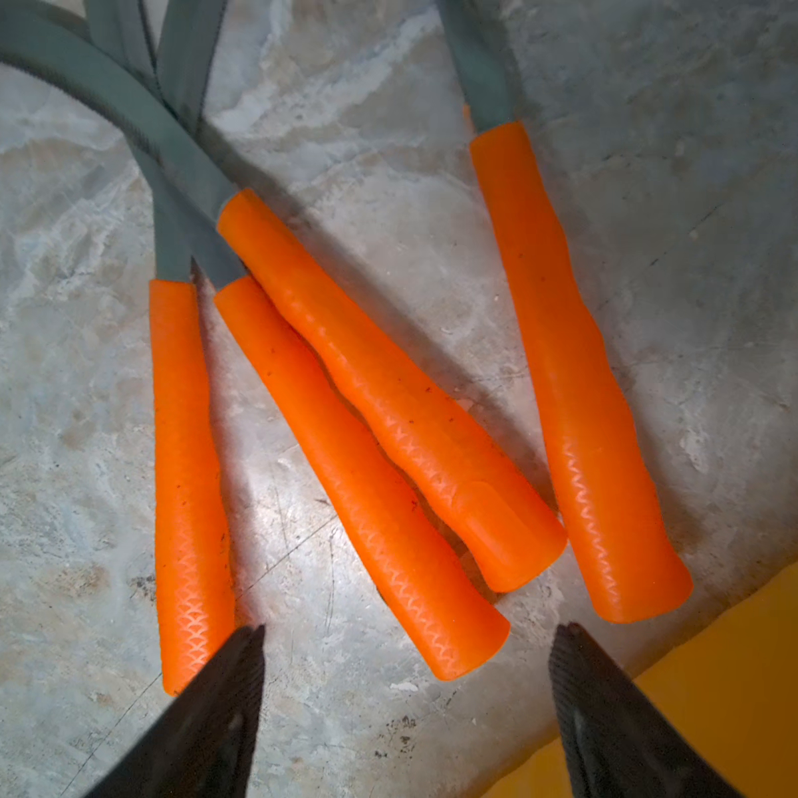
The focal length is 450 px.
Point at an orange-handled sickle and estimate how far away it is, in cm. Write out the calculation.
Pixel: (455, 627)
Endpoints: (216, 296), (482, 663)
Size in pixels = √((482 − 216)² + (663 − 296)²) = 453 px
True size ≈ 14.5 cm
Depth = focal length × true size / size in pixels = 450 × 14.5 / 453 = 14.4 cm
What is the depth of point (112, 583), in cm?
18.8
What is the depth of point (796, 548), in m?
0.154
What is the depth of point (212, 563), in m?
0.163
